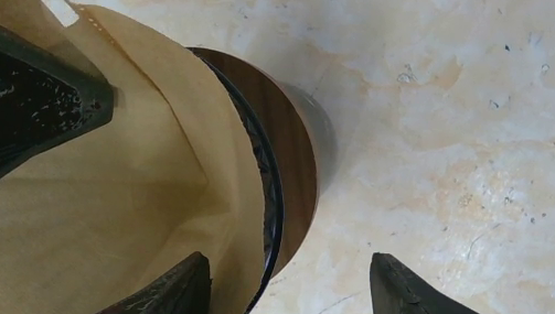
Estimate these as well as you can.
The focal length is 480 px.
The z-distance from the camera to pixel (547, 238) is 292 mm.
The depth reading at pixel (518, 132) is 291 mm.
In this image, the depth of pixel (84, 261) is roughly 155 mm.
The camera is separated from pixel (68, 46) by 130 mm.
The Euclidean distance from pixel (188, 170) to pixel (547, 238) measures 248 mm.
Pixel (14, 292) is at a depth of 143 mm.
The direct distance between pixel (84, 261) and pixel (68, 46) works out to 68 mm.
